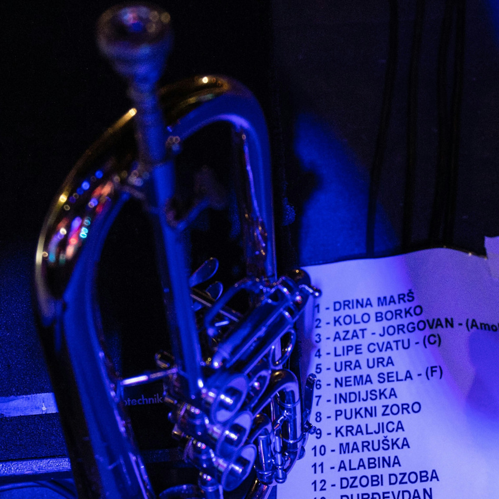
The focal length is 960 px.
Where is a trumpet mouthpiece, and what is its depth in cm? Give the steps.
Location: (136, 41)
Opposite edges: (122, 5), (152, 85)
Span in the image = sqrt((152 - 122)^2 + (85 - 5)^2) = 85 px
Physical span: about 3.4 cm
Distance = focal length * physical span / span in the image = 960 * 3.4 / 85 = 38.4 cm
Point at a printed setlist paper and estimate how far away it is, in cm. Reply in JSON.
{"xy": [420, 428], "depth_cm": 69.9}
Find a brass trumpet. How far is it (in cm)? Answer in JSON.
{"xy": [212, 399], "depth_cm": 48.0}
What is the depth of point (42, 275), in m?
0.43
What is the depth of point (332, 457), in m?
0.69
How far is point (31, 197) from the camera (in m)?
0.67
